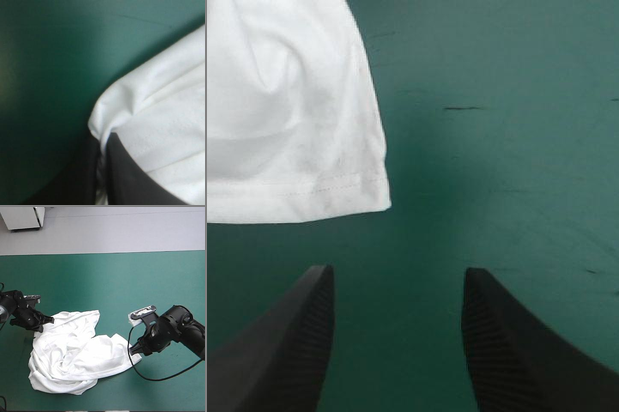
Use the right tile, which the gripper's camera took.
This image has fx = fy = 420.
Q: What's the z-distance of the T-shirt at (248, 129) from the camera, in centimetres? Tell me briefly.
A: It's about 20.1 centimetres away.
Q: Give me the direct distance from the T-shirt at (248, 129) to pixel (287, 249). In centimetres, please. Tell me briefly.
A: Close to 6.7 centimetres.
Q: Need depth of pixel (287, 249) from the camera. In centimetres, please. Tell me briefly.
A: I'd estimate 22.7 centimetres.
Q: How far from pixel (384, 49) is pixel (369, 394), in centimetres? Tell me briefly.
A: Approximately 18.8 centimetres.
Q: What's the camera depth reading for pixel (369, 394), in centimetres? Tell me briefly.
A: Roughly 24.4 centimetres from the viewpoint.
Q: what is distance of pixel (378, 62) to the camera
In centimetres, please. Tell me briefly.
A: It's 21.0 centimetres away.
Q: Could you estimate how far pixel (459, 81) is from the camera, in centimetres? Tell me briefly.
A: Looks like 21.3 centimetres.
